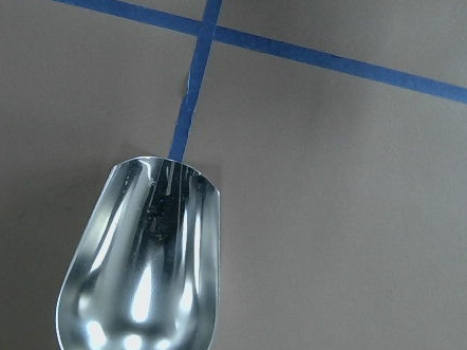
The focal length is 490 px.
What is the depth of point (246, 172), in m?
0.331
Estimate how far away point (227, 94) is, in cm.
32.8
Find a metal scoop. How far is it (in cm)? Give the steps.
Pixel: (141, 289)
Edges: (58, 301), (217, 304)
Size in pixels = sqrt((217 - 58)^2 + (304 - 301)^2) = 159 px
Physical size: about 9.8 cm
Depth = focal length * physical size / size in pixels = 490 * 9.8 / 159 = 30.2 cm
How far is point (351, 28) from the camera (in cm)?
32.7
